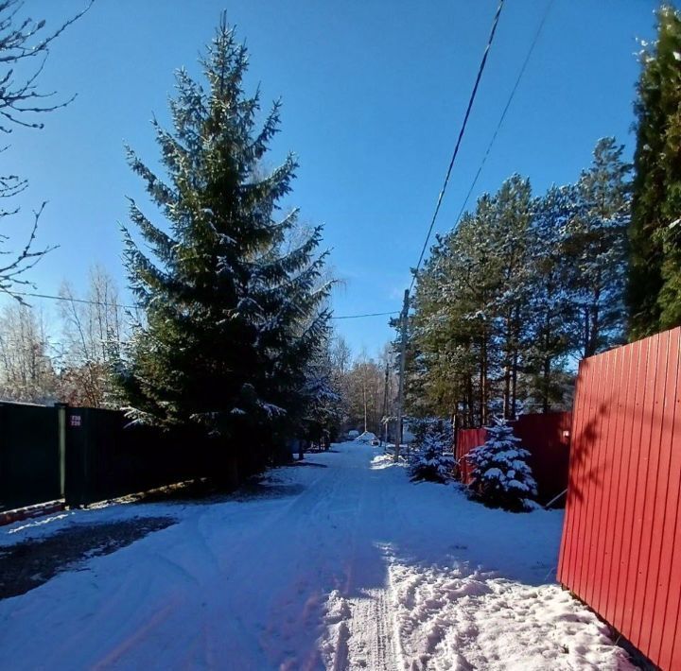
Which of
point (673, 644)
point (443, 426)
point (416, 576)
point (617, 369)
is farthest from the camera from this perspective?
point (443, 426)

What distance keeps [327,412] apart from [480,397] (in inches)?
230

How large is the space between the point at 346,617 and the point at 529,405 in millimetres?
19969

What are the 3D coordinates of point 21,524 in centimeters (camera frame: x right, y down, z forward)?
(-459, 272, 723)

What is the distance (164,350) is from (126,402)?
1.72m

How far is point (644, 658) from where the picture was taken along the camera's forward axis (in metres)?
3.11

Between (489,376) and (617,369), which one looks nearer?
(617,369)

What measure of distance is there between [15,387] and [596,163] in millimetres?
32499

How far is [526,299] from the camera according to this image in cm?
1576

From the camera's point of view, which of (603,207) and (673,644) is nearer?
(673,644)

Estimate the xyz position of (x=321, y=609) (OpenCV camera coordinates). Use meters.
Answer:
(-0.16, 2.24, 4.11)

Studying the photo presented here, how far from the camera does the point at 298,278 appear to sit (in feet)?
37.6

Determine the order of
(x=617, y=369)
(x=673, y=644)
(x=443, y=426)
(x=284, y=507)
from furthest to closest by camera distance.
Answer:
1. (x=443, y=426)
2. (x=284, y=507)
3. (x=617, y=369)
4. (x=673, y=644)

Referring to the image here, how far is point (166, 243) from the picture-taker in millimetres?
11047

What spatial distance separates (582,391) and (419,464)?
998 centimetres

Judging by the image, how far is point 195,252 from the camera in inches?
420

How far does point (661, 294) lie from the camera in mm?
7660

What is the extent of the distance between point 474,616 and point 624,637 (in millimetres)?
1118

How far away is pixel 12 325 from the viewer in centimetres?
3198

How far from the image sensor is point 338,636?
11.9 feet

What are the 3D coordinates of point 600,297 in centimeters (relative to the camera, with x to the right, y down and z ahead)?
(812, -120, 1571)

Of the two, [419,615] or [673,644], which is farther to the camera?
[419,615]

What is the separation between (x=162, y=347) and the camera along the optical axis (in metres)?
10.3
